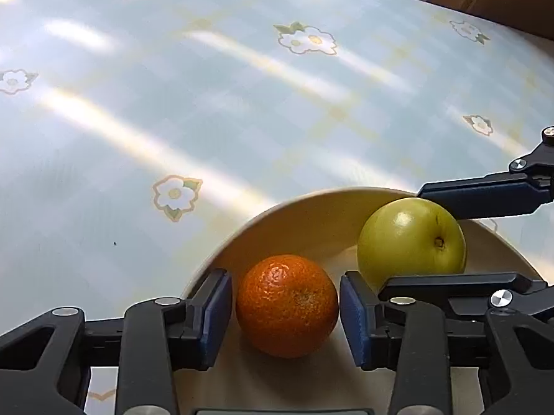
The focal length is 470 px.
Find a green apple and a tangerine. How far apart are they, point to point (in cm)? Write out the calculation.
Green apple: pixel (410, 237), depth ≈ 16.8 cm
Tangerine: pixel (286, 298), depth ≈ 14.9 cm
Gap across the image ≈ 4.9 cm
Depth gap = 16.8 - 14.9 = 1.9 cm
Distance = √(gap across the image² + depth gap²) = √(4.9² + 1.9²) = 5.3 cm
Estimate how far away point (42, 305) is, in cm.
15.5
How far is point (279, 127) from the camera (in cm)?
25.4
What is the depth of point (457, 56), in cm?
37.6
